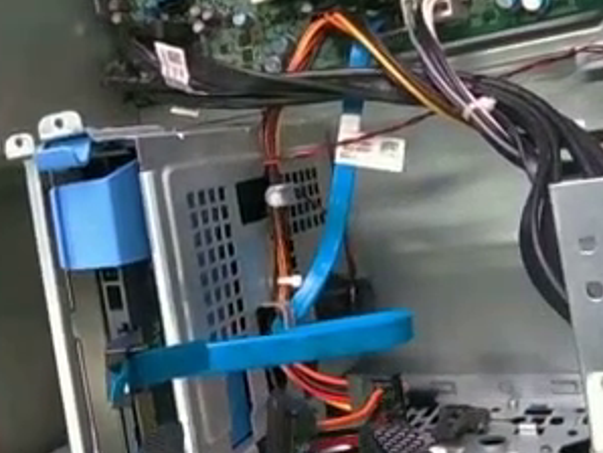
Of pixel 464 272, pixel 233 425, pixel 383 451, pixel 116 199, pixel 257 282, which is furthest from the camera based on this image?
pixel 464 272

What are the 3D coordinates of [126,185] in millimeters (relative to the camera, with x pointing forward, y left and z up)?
(240, 53, 13)

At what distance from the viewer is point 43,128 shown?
0.784 ft

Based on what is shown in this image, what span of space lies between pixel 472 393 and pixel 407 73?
6.01 inches

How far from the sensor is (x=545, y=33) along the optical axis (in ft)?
1.037

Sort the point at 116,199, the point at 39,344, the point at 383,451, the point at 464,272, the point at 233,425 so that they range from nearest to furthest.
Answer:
the point at 383,451 → the point at 116,199 → the point at 233,425 → the point at 39,344 → the point at 464,272

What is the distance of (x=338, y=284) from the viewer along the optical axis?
336 mm

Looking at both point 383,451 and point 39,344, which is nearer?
point 383,451

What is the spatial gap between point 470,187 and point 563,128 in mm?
97

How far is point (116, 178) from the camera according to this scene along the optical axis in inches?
9.34

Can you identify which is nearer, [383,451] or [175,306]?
[383,451]

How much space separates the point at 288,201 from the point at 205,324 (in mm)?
65

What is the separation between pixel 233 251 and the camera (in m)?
0.282

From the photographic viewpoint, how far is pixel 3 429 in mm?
290

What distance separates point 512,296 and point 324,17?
0.140 m

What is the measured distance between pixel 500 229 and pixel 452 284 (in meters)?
0.032

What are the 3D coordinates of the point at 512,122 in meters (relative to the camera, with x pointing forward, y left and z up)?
(0.266, -0.068, 0.034)

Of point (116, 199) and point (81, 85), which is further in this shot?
point (81, 85)

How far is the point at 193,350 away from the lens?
7.72 inches

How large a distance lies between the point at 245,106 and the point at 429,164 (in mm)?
95

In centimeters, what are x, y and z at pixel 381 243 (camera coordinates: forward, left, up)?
(37.0, -3.5, -0.7)

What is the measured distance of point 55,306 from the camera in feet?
0.825

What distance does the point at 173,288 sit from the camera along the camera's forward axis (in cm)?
24.4
